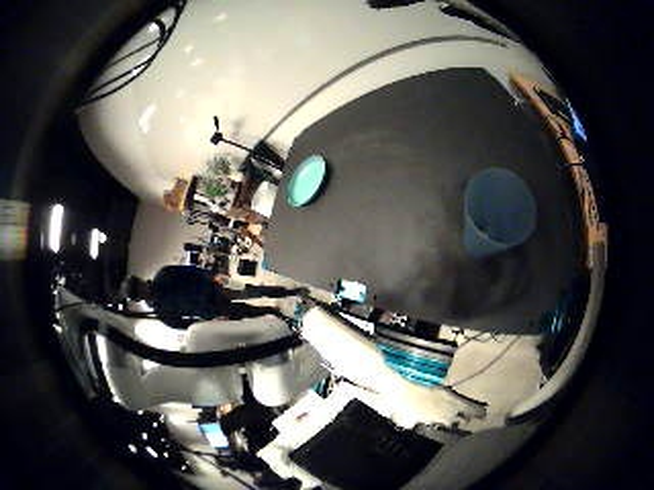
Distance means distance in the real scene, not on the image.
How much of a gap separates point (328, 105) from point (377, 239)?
0.846 meters

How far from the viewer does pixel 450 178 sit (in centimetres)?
28.9

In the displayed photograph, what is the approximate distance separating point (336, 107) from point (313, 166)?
17.26 inches

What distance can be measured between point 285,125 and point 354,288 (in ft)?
3.655

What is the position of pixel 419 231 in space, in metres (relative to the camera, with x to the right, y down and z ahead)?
(0.216, -0.022, 0.326)

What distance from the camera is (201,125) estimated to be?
84.3 centimetres

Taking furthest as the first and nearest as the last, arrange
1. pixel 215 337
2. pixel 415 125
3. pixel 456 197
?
pixel 415 125 > pixel 456 197 > pixel 215 337

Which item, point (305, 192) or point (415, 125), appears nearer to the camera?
point (415, 125)

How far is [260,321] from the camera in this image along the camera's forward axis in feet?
0.940

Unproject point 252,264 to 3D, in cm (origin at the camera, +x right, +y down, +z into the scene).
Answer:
(-129.5, 41.0, 263.1)

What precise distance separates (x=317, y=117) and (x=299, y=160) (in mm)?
324

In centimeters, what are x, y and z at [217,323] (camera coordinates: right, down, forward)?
(-20.4, 15.6, 23.9)

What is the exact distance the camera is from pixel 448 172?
294 mm

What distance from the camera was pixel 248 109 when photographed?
2.486 feet

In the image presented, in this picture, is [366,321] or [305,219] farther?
[305,219]

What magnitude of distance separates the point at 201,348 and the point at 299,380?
0.199 m

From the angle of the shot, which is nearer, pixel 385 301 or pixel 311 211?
pixel 385 301

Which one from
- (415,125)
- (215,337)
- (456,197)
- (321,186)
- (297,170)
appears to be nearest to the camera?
(215,337)

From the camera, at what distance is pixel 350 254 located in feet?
1.476

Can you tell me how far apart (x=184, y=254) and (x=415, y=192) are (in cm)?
554.7

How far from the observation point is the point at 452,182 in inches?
11.22

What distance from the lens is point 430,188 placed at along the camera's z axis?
32.3cm

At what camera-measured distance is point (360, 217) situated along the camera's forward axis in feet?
1.495
